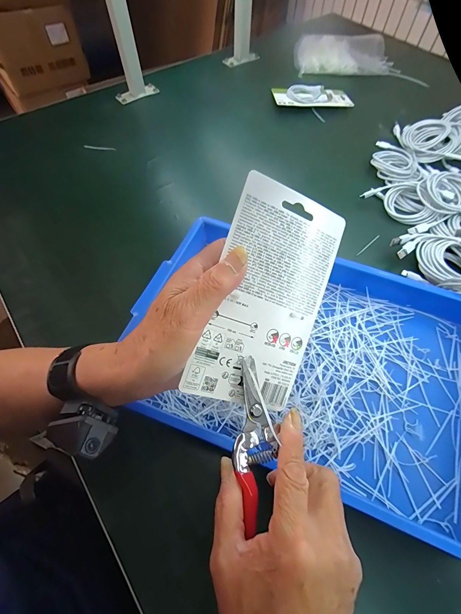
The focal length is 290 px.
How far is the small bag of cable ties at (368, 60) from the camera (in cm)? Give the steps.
Edges: (298, 73), (427, 84)
True span: about 31.7 cm
Span in pixels = sqrt((427 - 298)^2 + (84 - 73)^2) = 129 px
Distance = focal length * true span / span in pixels = 290 * 31.7 / 129 = 71.3 cm
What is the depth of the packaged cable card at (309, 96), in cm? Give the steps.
Edges: (272, 96), (347, 96)
True span: about 17.5 cm
Span in pixels = 347 - 272 = 75 px
Distance = focal length * true span / span in pixels = 290 * 17.5 / 75 = 67.7 cm
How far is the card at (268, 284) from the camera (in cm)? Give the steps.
Edges: (297, 191), (230, 402)
True span: about 18.1 cm
Span in pixels = sqrt((297 - 230)^2 + (402 - 191)^2) = 221 px
Distance = focal length * true span / span in pixels = 290 * 18.1 / 221 = 23.8 cm
